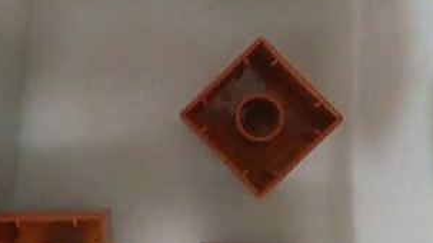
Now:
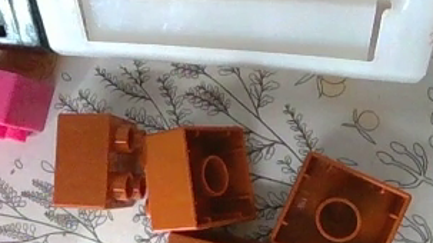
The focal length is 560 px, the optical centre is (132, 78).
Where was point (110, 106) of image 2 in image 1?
out of view
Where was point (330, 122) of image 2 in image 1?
out of view
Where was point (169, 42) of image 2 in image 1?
out of view
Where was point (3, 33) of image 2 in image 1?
out of view
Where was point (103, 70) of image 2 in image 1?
out of view
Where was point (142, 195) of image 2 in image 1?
out of view
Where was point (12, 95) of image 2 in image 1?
out of view
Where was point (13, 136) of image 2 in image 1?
out of view
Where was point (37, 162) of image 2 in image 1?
out of view
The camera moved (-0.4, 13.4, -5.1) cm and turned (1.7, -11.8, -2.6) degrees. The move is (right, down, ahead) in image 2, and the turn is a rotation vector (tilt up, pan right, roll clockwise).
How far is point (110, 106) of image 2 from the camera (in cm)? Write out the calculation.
Same point in image 1: out of view, so can't triangulate
Estimated depth ≈ 22.1 cm
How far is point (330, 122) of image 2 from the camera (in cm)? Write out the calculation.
Same point in image 1: out of view, so can't triangulate
Estimated depth ≈ 19.5 cm
